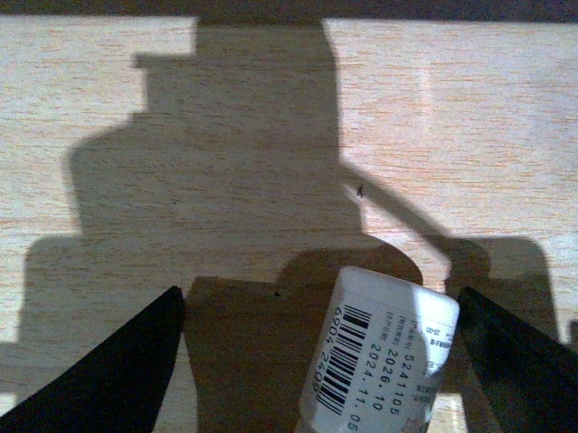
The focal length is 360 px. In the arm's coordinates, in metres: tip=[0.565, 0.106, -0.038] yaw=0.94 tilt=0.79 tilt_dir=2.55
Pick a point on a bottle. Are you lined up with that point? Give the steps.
Bottle: at (374, 378)
Going straight down, the gripper lands at: (317, 301)
Error right in the image: about 0.012 m
Error up in the image: about -0.017 m
Image right, in the arm's axes = (cos(yaw), sin(yaw)) = (cos(0.94), sin(0.94)) = (0.590, 0.808)
Image up, in the arm's axes = (-sin(yaw), cos(yaw)) = (-0.808, 0.590)
Move = error right * image right + error up * image up = 0.012 * (0.590, 0.808) + (-0.017) * (-0.808, 0.590) = (0.021, 0.000) m
New position = tip + move = (0.565, 0.106) + (0.021, 0.000) = (0.586, 0.106) m
Length of the move = sqrt(0.021^2 + 0.000^2) = 0.021 m
Lined up (within 0.02 m)? 0.021 >= 0.02, so no
